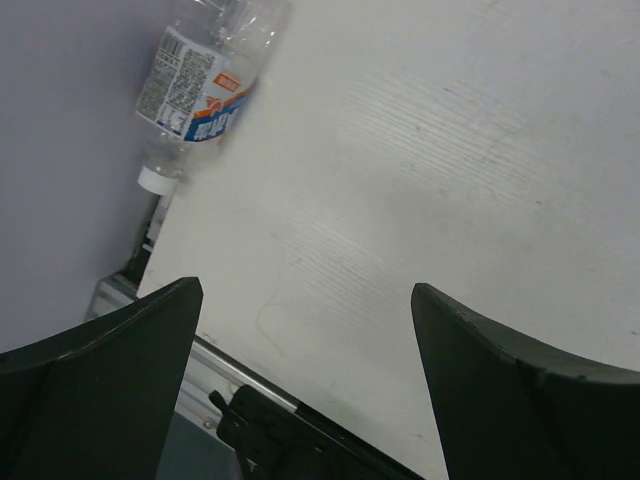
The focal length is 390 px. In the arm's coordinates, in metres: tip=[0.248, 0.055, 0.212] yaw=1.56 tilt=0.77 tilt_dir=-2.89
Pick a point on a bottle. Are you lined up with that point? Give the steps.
Bottle: pixel (214, 50)
Where the gripper would land if lowered straight down: (373, 231)
Offset right in the image ≈ -0.116 m
Offset up in the image ≈ 0.140 m
Image right, in the arm's axes = (cos(yaw), sin(yaw)) = (cos(1.56), sin(1.56)) = (0.011, 1.000)
Image up, in the arm's axes = (-sin(yaw), cos(yaw)) = (-1.000, 0.011)
Move = offset right · image right + offset up · image up = -0.116 · (0.011, 1.000) + 0.140 · (-1.000, 0.011) = (-0.141, -0.114) m
Goal = tip + move = (0.248, 0.055) + (-0.141, -0.114) = (0.107, -0.059) m
Length of the move = √((-0.141)² + (-0.114)²) = 0.181 m
Lined up (within 0.02 m)? 0.181 ≥ 0.02, so no
